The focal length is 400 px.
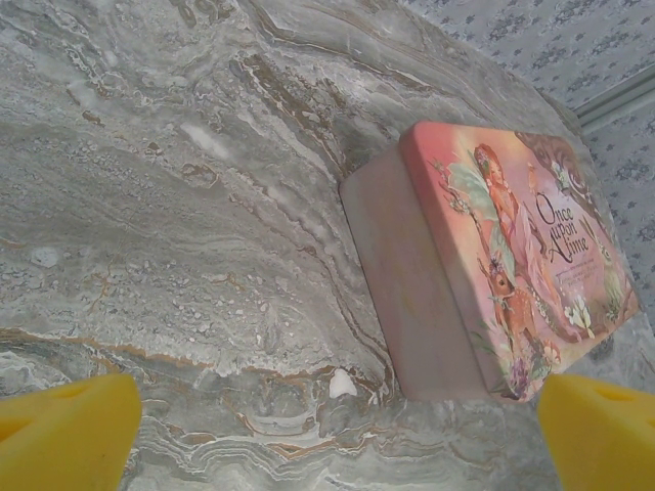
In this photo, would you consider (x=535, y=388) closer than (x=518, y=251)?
Yes

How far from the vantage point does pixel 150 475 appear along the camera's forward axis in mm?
184

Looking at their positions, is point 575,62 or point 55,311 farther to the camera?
point 575,62

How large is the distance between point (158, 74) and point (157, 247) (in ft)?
0.380

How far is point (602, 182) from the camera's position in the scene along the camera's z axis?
0.738m

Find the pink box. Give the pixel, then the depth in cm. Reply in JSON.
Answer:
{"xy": [492, 256], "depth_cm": 25.0}

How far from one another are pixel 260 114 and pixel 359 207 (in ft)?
0.324

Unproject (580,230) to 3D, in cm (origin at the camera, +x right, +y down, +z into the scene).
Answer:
(21.4, -1.3, 34.4)

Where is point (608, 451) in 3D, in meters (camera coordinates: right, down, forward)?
(0.049, 0.037, 0.071)

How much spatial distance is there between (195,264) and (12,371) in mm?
94

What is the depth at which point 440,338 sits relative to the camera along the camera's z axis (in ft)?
0.821

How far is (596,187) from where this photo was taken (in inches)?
25.64

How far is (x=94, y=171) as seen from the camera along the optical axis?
21.3 cm

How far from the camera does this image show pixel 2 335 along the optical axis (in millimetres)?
170

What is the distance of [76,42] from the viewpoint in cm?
22.9

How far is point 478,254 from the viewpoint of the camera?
0.793 feet

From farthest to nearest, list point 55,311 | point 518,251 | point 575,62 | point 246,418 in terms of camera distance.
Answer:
point 575,62 → point 518,251 → point 246,418 → point 55,311

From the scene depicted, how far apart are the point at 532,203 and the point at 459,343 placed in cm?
14.0
